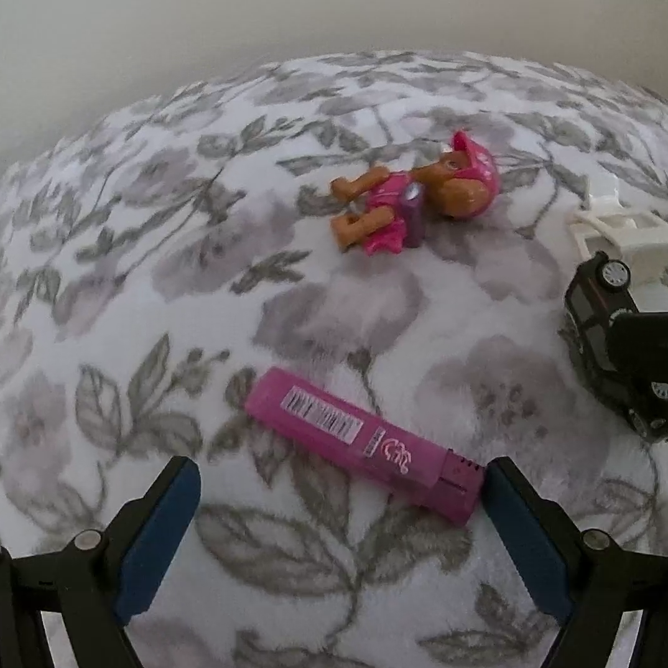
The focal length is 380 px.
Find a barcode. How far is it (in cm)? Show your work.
Pixel: (321, 414)
Opposite edges: (285, 395), (357, 434)
Apparent span = sqrt((357 - 285)^2 + (434 - 395)^2) = 82 px
Actual span: about 2.6 cm
Depth = focal length * actual span / apparent span = 380 * 2.6 / 82 = 12.0 cm
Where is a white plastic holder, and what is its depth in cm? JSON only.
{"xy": [630, 235], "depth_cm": 12.1}
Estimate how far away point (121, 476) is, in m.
0.125
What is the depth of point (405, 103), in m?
0.229
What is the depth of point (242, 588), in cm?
10.4
